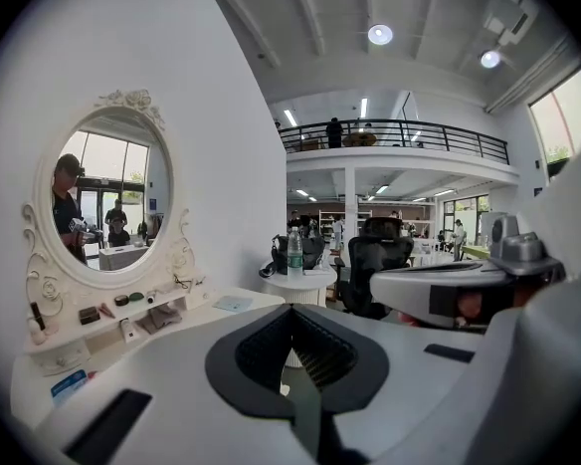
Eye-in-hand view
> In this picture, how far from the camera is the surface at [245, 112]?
approx. 0.95 m
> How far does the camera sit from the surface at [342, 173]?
approx. 3.79 m
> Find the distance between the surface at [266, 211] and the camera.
approx. 1.38 m
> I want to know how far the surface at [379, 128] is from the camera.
approx. 3.22 m
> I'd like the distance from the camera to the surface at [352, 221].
approx. 3.14 m
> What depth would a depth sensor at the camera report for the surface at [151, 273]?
approx. 0.44 m
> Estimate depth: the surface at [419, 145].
approx. 2.81 m
